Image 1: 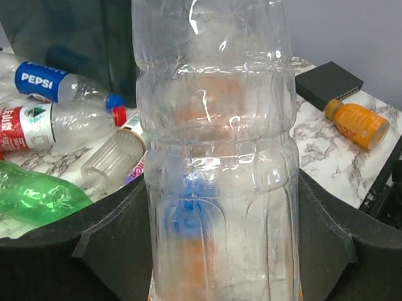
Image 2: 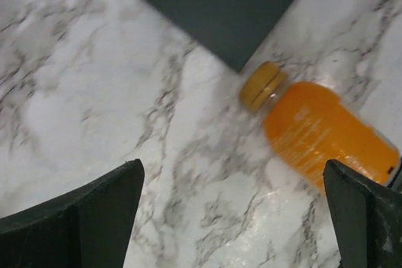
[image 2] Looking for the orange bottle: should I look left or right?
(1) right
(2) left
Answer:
1
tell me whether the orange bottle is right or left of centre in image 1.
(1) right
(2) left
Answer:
1
